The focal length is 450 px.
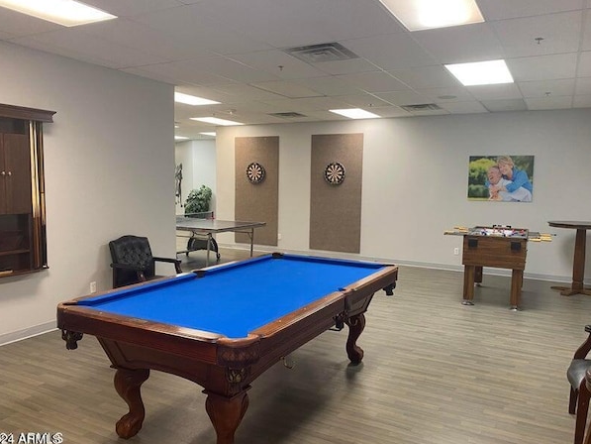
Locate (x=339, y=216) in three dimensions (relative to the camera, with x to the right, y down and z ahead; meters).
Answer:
(0.87, -0.11, 9.00)

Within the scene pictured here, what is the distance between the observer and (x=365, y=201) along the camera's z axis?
874 centimetres

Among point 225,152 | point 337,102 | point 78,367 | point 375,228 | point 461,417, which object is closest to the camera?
point 461,417

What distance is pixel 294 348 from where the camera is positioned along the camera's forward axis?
7.86 feet

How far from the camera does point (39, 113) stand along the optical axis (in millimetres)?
4172

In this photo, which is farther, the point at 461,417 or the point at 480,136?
the point at 480,136

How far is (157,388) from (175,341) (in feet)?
5.04

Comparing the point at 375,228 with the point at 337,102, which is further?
the point at 375,228

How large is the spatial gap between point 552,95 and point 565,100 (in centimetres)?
53

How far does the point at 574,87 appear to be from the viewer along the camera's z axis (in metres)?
5.42

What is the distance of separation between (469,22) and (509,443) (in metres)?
2.84

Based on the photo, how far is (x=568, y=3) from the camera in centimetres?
287

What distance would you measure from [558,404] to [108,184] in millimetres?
4650

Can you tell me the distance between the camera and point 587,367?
2.70 m

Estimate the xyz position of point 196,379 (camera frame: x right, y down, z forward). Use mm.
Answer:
(-474, 752, 2177)

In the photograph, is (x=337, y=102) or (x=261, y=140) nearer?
(x=337, y=102)

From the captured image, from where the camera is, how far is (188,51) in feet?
13.6

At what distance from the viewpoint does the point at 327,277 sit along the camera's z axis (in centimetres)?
351

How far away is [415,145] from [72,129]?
18.9 feet

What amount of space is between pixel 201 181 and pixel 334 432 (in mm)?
12345

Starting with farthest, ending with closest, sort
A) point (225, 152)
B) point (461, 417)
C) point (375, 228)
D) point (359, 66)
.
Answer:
point (225, 152) → point (375, 228) → point (359, 66) → point (461, 417)

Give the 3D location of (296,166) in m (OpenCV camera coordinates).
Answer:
(0.02, -1.14, 9.41)

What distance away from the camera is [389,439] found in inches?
105
